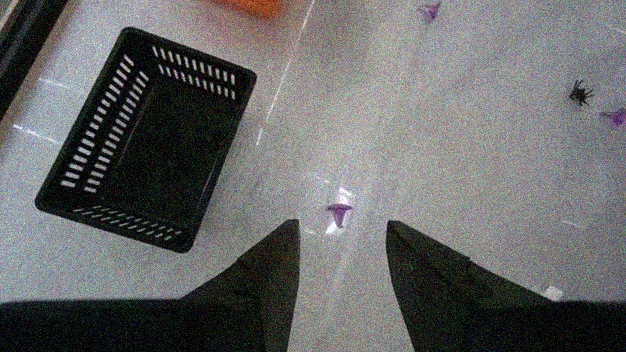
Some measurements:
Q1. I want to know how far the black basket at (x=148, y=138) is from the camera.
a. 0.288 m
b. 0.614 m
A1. a

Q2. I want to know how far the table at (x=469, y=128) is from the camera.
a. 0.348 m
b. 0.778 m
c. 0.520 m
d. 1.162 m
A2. a

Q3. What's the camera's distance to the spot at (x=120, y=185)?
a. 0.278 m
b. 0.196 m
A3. a

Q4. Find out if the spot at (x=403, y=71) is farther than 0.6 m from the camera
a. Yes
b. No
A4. b

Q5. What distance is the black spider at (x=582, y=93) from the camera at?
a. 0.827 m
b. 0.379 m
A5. b

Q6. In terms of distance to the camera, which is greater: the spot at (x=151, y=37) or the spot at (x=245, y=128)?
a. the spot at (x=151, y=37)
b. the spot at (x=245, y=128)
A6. b

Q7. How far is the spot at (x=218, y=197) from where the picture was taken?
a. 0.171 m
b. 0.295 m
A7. b

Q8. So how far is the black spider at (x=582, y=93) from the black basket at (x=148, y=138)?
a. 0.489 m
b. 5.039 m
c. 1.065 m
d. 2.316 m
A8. a

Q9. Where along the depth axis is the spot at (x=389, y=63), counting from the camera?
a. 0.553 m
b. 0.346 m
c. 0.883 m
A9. b

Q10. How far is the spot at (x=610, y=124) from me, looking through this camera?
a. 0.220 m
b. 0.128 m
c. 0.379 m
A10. c

